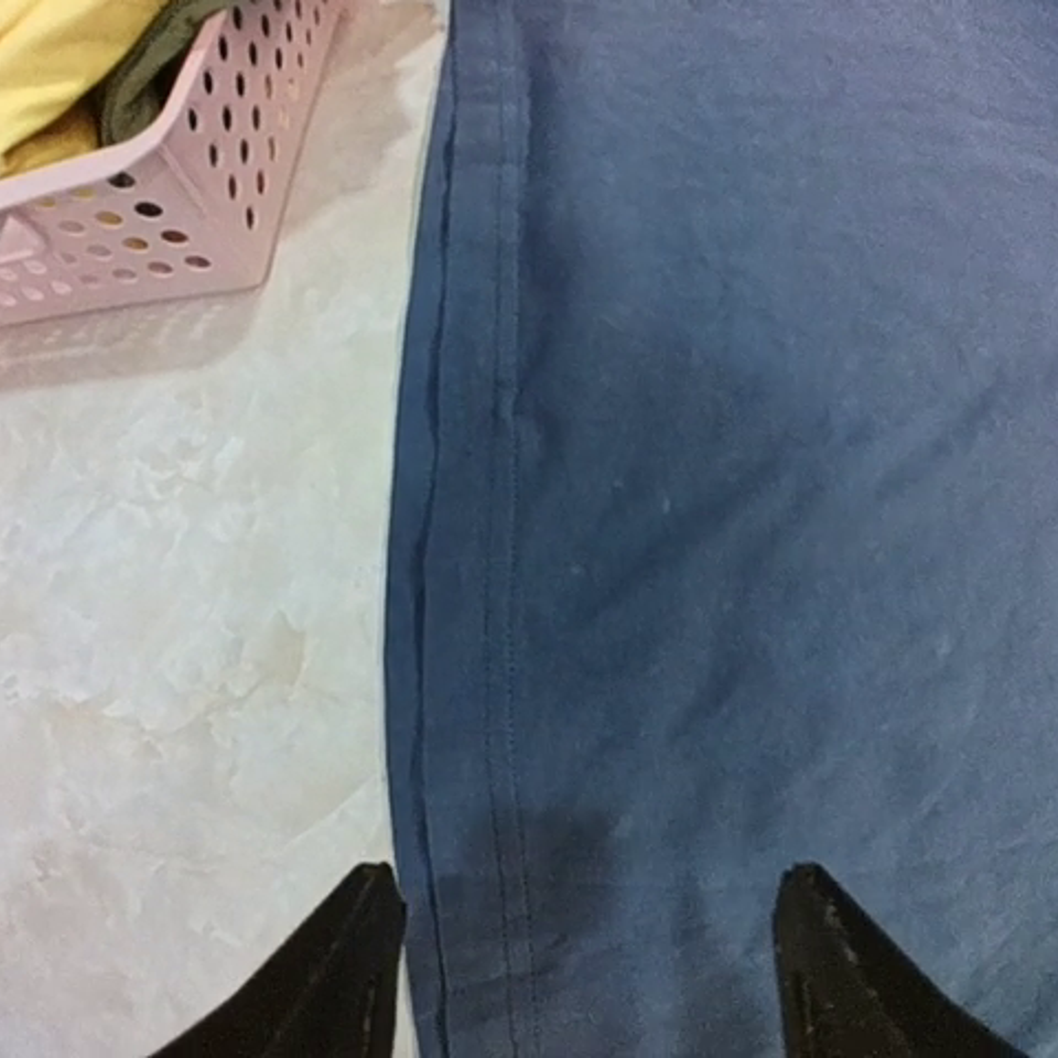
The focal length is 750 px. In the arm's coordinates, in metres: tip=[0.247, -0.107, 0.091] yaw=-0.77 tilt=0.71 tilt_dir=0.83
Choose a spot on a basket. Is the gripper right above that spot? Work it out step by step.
Basket: at (166, 214)
Spot straight below the gripper: (598, 824)
Error right in the picture ≈ -0.120 m
Error up in the picture ≈ 0.155 m
Picture right, in the arm's axes = (cos(yaw), sin(yaw)) = (cos(-0.77), sin(-0.77)) = (0.718, -0.696)
Picture up, in the arm's axes = (-sin(yaw), cos(yaw)) = (0.696, 0.718)
Move = error right · picture right + error up · picture up = -0.120 · (0.718, -0.696) + 0.155 · (0.696, 0.718) = (0.022, 0.195) m
Target = tip + move = (0.247, -0.107) + (0.022, 0.195) = (0.269, 0.088) m
Length of the move = √(0.022² + 0.195²) = 0.196 m
Lined up (within 0.02 m)? 0.196 ≥ 0.02, so no
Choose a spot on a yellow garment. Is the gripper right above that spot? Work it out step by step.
Yellow garment: at (29, 56)
Spot straight below the gripper: (598, 824)
Error right in the picture ≈ -0.145 m
Error up in the picture ≈ 0.175 m
Picture right, in the arm's axes = (cos(yaw), sin(yaw)) = (cos(-0.77), sin(-0.77)) = (0.718, -0.696)
Picture up, in the arm's axes = (-sin(yaw), cos(yaw)) = (0.696, 0.718)
Move = error right · picture right + error up · picture up = -0.145 · (0.718, -0.696) + 0.175 · (0.696, 0.718) = (0.018, 0.227) m
Target = tip + move = (0.247, -0.107) + (0.018, 0.227) = (0.265, 0.120) m
Length of the move = √(0.018² + 0.227²) = 0.228 m
Lined up (within 0.02 m)? 0.228 ≥ 0.02, so no
